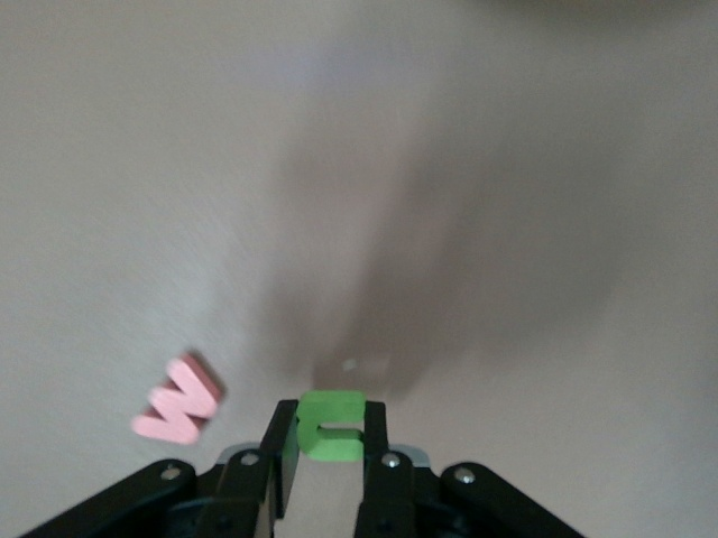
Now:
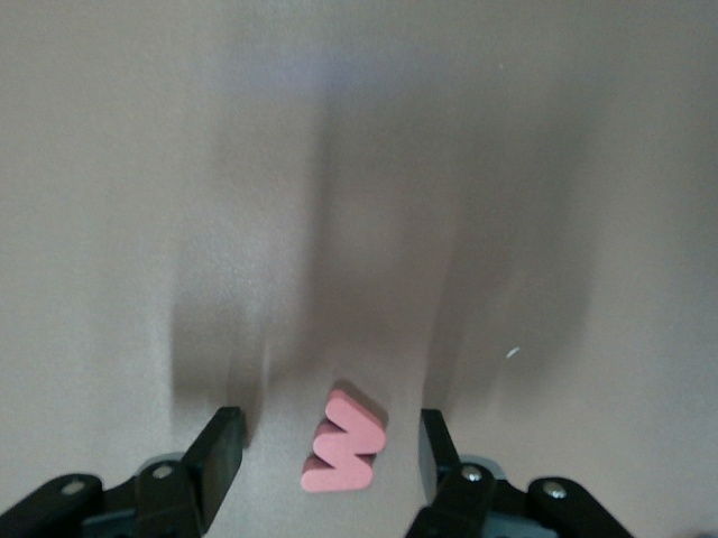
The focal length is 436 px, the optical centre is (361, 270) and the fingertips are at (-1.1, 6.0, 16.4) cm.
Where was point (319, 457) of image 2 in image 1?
[153, 408]
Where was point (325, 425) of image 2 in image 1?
[166, 382]
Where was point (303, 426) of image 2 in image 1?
[149, 378]
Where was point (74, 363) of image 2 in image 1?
out of view
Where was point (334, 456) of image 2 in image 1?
[167, 410]
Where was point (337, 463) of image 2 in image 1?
[168, 417]
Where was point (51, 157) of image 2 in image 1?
out of view
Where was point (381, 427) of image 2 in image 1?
[216, 397]
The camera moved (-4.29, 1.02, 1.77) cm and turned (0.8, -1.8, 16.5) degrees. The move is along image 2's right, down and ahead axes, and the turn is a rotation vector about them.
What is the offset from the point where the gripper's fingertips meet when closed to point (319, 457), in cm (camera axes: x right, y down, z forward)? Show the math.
Match in image 1: (153, 408)
Lens distortion: small
Corrected for the turn = (153, 408) rotated by (-0.8, 1.8, -16.5) degrees = (216, 464)
Parallax in x = 216 - 319 = -103 px
Pixels from centre = 216 - 361 = -145 px
Depth = (focal length * move right - pixels from centre * move ahead) / parallax = (436 * (-4.29) - (-145) * 1.77) / (-103) = (-1870.44 - (-256.65)) / (-103) = -1613.79 / (-103) = 15.7 cm
Right of the camera = (x - centre x) * depth / focal length = (319 - 361) * 15.7 / 436 = -1.5 cm
Down from the camera = (y - centre y) * depth / focal length = (457 - 270) * 15.7 / 436 = 6.7 cm
From the fingertips = (right, down, depth) - fingertips = (-1.5, 6.7, 15.7) - (-1.1, 6.0, 16.4) = (-0.4, 0.7, -0.7) cm
Is that point where the fingertips would close? yes
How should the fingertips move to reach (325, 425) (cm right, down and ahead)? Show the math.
Match in image 1: (166, 382)
Lens distortion: small
Corrected for the turn = (166, 382) rotated by (-0.8, 1.8, -16.5) degrees = (221, 436)
Parallax in x = 221 - 325 = -104 px
Pixels from centre = 221 - 361 = -140 px
Depth = (focal length * move right - pixels from centre * move ahead) / parallax = (436 * (-4.29) - (-140) * 1.77) / (-104) = (-1870.44 - (-247.8)) / (-104) = -1622.64 / (-104) = 15.6 cm
Right of the camera = (x - centre x) * depth / focal length = (325 - 361) * 15.6 / 436 = -1.3 cm
Down from the camera = (y - centre y) * depth / focal length = (425 - 270) * 15.6 / 436 = 5.5 cm
From the fingertips = (right, down, depth) - fingertips = (-1.3, 5.5, 15.6) - (-1.1, 6.0, 16.4) = (-0.2, -0.5, -0.8) cm
Is that point where the fingertips would close? yes
